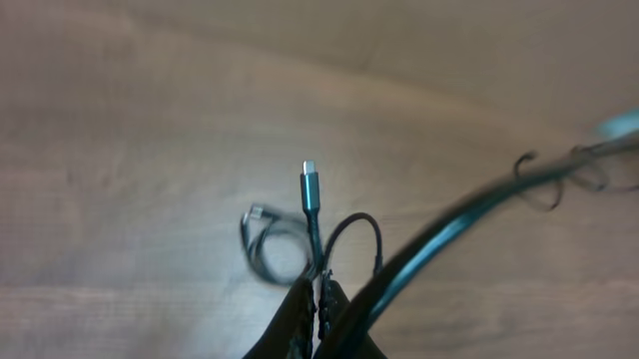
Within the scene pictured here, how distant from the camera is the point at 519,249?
1.895ft

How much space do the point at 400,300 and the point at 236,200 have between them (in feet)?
0.87

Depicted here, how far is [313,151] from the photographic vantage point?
497mm

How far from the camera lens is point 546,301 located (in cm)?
55.3

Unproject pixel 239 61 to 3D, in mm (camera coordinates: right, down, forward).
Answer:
(-129, -188, 512)

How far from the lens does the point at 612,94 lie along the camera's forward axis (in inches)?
27.17

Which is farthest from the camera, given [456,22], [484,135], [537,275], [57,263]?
[484,135]

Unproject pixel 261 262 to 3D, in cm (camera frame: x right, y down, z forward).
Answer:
(-7.4, 10.3, 40.3)

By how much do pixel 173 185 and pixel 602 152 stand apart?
39.49 inches

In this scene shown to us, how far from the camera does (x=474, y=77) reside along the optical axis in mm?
622

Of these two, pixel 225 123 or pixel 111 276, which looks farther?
pixel 225 123

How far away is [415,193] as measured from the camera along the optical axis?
0.54 meters

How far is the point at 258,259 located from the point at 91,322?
17.8cm

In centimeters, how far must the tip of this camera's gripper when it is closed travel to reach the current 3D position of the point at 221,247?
32.5

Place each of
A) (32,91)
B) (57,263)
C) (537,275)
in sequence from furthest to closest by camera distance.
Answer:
(537,275)
(32,91)
(57,263)

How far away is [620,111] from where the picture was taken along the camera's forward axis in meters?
0.75

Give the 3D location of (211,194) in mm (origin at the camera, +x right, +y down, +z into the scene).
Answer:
(-140, 19, 414)

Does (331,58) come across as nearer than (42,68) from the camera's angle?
No

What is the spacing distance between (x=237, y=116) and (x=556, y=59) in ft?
1.91

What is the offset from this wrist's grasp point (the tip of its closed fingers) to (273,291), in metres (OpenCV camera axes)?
(-0.057, 0.103, 0.300)

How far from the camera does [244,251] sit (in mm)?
401

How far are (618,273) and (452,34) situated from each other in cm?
59.3

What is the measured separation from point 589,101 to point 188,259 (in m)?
0.86

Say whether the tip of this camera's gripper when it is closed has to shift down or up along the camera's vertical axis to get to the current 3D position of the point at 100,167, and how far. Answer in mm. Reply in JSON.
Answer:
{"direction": "up", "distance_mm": 49}

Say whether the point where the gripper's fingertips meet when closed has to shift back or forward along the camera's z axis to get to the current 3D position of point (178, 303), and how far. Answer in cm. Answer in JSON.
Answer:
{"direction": "forward", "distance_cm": 25.9}

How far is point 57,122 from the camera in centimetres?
38.0

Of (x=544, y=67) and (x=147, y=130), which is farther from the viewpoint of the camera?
(x=544, y=67)
